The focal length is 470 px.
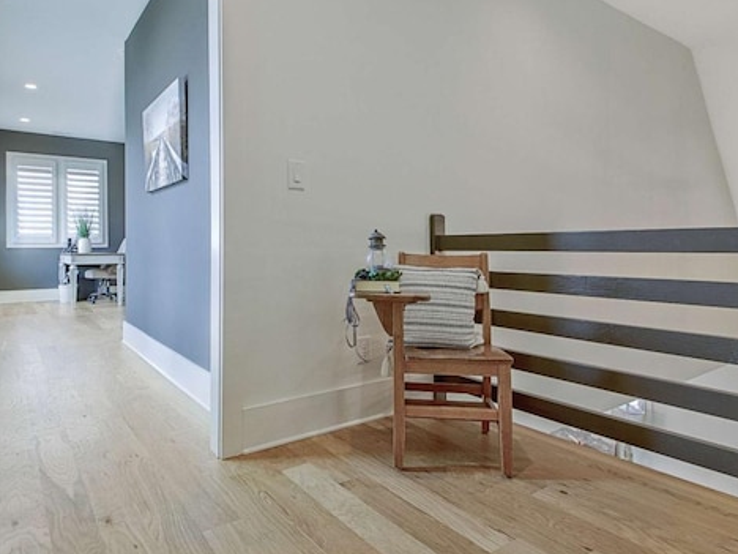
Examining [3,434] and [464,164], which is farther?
[464,164]

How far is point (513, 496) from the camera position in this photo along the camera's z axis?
4.97ft

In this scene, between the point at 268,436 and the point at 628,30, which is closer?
the point at 268,436

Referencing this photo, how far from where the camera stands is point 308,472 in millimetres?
1640

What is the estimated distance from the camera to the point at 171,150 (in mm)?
2634

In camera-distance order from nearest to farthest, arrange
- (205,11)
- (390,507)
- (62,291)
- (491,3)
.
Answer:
(390,507), (205,11), (491,3), (62,291)

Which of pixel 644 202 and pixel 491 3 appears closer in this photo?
pixel 491 3

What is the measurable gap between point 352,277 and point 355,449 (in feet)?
2.36

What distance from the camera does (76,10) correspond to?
3229mm

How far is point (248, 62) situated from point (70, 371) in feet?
7.36

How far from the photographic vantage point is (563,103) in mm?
3153

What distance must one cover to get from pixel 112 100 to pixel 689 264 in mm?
5989

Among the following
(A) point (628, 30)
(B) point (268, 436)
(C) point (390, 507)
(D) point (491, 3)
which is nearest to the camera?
(C) point (390, 507)

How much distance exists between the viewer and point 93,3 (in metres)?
3.15

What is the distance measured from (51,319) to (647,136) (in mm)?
5889

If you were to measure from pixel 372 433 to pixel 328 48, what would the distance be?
1658 millimetres

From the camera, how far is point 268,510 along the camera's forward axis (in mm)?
1389

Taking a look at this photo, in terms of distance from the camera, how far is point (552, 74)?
3076mm

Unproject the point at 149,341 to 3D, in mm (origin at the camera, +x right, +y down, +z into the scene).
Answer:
(-1492, 438, 3104)

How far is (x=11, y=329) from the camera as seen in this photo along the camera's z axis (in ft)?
13.9

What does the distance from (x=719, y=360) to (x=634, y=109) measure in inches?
110

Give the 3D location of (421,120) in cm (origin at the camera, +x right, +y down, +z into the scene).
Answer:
(26, -78, 237)

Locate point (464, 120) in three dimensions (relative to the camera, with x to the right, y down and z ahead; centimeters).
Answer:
(50, -84, 256)
